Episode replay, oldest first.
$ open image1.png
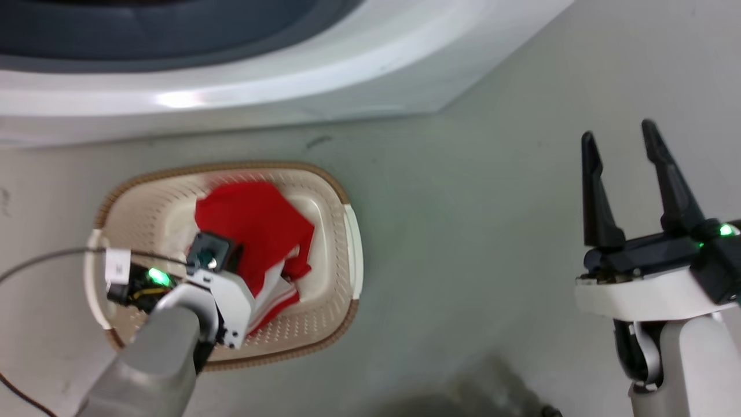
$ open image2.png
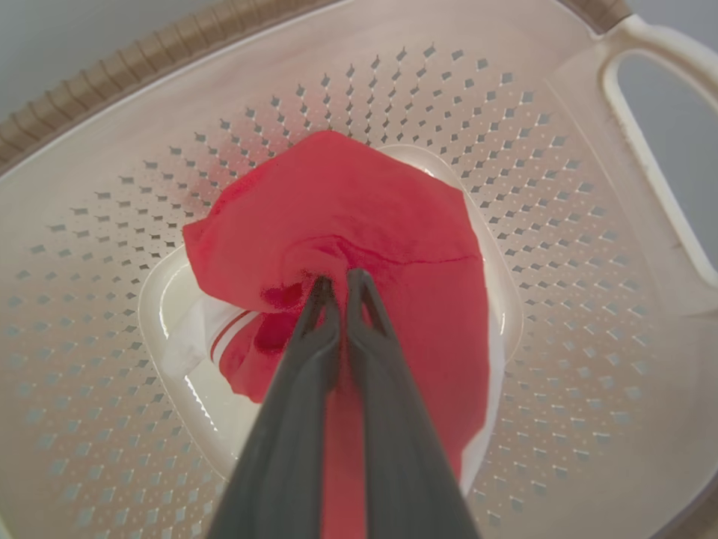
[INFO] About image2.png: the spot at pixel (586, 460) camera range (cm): 18.0
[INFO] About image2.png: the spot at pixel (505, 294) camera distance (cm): 27.7
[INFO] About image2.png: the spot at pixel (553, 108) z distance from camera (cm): 18.1
